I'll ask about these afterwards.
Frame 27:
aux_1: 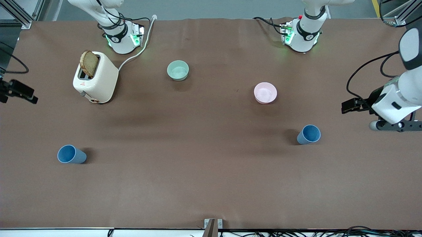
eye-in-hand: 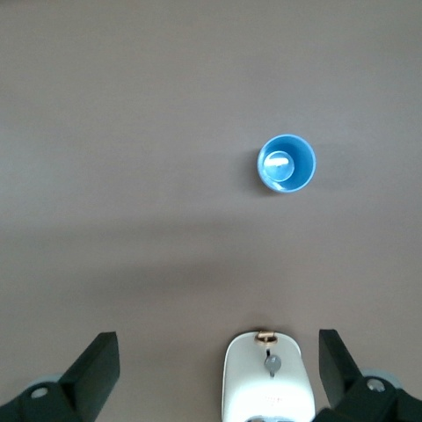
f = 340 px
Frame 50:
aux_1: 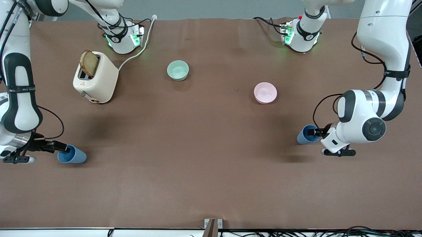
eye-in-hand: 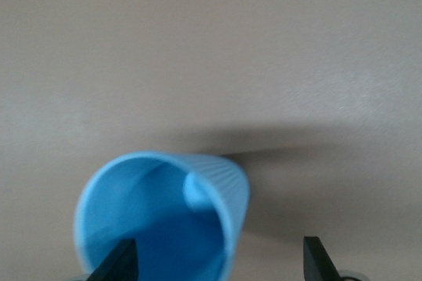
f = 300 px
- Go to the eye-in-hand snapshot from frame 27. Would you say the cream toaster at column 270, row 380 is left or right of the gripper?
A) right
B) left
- A) right
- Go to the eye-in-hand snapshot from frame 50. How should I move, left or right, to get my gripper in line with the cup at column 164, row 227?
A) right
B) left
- B) left
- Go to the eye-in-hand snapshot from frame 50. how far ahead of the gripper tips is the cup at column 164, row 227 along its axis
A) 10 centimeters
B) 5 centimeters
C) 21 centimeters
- B) 5 centimeters
